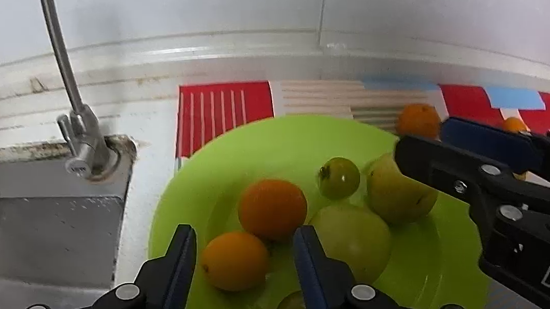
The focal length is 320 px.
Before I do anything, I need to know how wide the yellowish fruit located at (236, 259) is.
3.5 centimetres
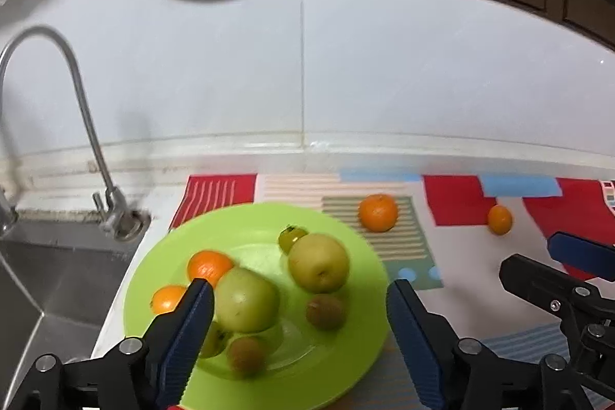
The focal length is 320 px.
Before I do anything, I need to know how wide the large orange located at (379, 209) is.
4.1 centimetres
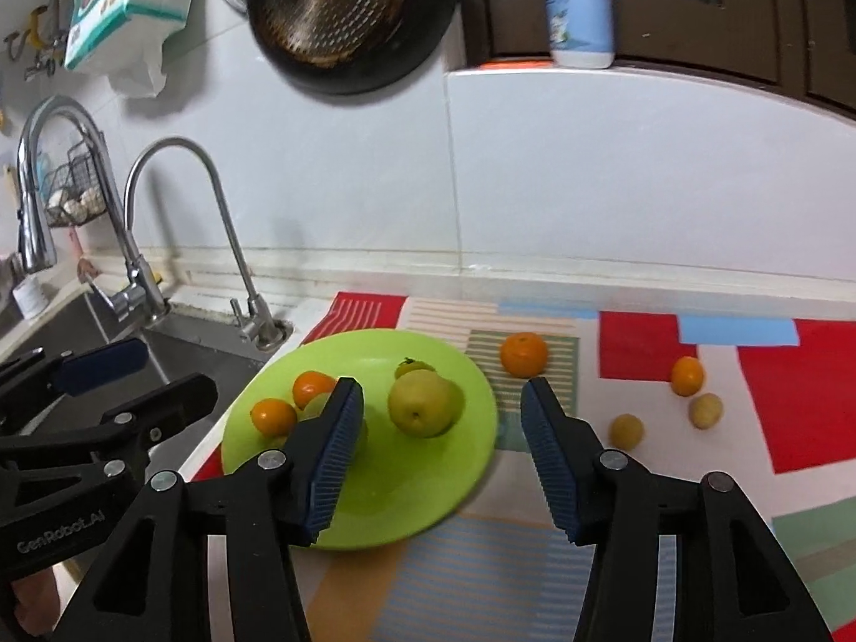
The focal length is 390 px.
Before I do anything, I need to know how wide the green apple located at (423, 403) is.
5.2 centimetres
